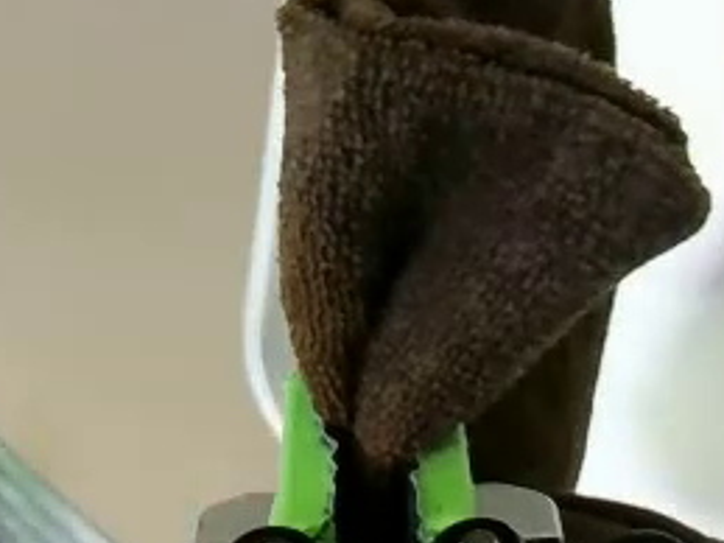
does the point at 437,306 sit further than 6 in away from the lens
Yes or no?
no

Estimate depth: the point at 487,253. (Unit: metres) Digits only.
0.124

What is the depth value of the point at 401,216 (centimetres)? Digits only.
12.6

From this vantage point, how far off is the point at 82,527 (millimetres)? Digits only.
682

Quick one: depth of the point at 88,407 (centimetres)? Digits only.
49.9

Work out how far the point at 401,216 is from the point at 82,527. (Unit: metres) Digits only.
0.618

